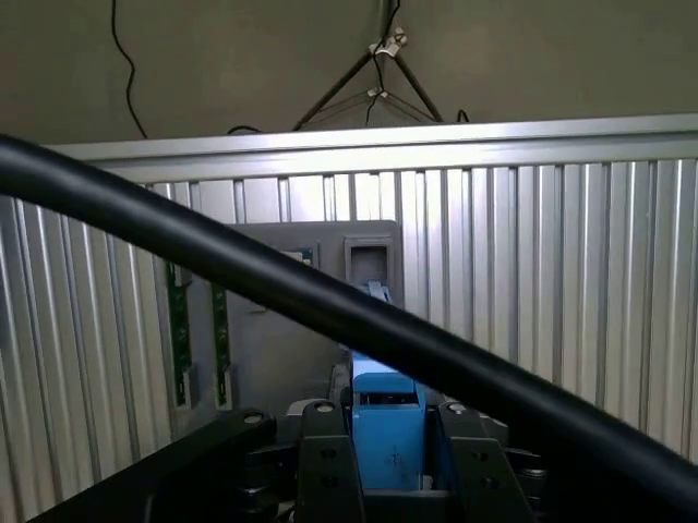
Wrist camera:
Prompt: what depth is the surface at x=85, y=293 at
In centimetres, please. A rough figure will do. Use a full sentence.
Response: Relative to the camera, the surface at x=85, y=293 sits at a depth of 39 cm.

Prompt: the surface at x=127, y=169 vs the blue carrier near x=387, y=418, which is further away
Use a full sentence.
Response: Looking at the surface at x=127, y=169 and the blue carrier near x=387, y=418, the one further back is the surface at x=127, y=169.

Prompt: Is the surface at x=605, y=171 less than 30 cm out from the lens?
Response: no

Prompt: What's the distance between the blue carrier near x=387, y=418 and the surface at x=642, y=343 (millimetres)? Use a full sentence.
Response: The estimated distance from the surface at x=642, y=343 to the blue carrier near x=387, y=418 is 376 mm.

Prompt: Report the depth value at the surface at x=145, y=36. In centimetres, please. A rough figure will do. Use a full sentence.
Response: The estimated depth of the surface at x=145, y=36 from the camera is 116 cm.

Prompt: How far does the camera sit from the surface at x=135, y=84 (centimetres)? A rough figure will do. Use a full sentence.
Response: Measured from the camera, the surface at x=135, y=84 is 117 cm away.

